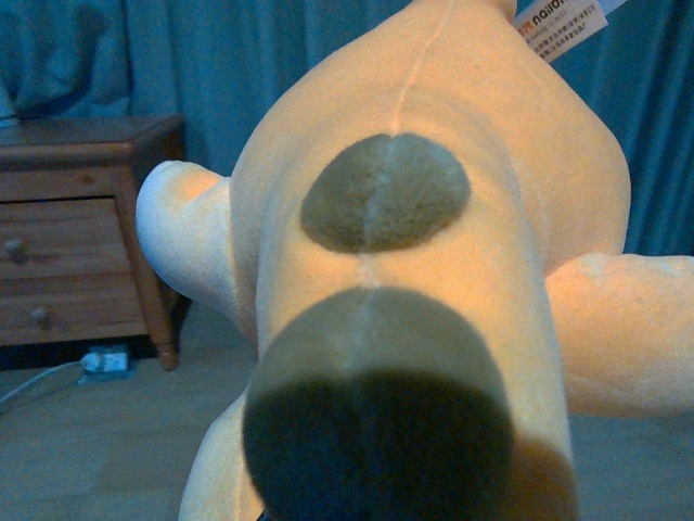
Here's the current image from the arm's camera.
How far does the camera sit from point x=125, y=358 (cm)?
Relative to the camera, point x=125, y=358 sits at a depth of 96.3 centimeters.

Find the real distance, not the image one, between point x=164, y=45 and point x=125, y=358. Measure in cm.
A string stretched from point x=164, y=45 to point x=125, y=358 would measure 71.1 centimeters.

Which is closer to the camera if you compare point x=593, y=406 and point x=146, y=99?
Looking at point x=593, y=406 and point x=146, y=99, what sits nearer the lens is point x=593, y=406.

